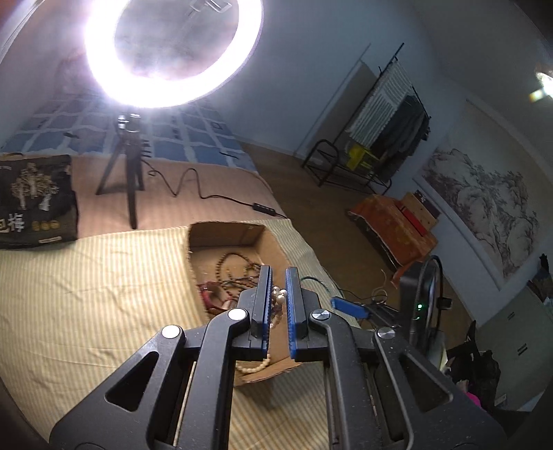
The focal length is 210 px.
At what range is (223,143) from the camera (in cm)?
83.3

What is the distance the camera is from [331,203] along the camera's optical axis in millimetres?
1765

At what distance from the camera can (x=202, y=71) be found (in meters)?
0.26

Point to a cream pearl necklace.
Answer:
(278, 298)

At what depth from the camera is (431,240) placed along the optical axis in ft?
5.50

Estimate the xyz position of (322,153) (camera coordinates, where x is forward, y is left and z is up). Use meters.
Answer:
(1.928, -0.434, 0.614)

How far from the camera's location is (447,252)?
2.23 meters

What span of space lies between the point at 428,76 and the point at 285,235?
299.6cm

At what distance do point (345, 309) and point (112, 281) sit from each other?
0.34 m

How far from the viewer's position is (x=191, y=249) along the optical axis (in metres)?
0.36

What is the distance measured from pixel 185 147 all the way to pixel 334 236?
1.09 m

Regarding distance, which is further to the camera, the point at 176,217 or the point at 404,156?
the point at 404,156

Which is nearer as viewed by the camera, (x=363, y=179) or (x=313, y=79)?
(x=313, y=79)

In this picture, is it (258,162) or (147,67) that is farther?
(258,162)

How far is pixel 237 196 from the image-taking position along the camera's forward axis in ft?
1.87

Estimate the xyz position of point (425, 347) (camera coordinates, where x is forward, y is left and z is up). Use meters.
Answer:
(0.122, -0.124, -0.108)

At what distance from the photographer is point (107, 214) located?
1.026ft

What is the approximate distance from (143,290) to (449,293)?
303.8cm
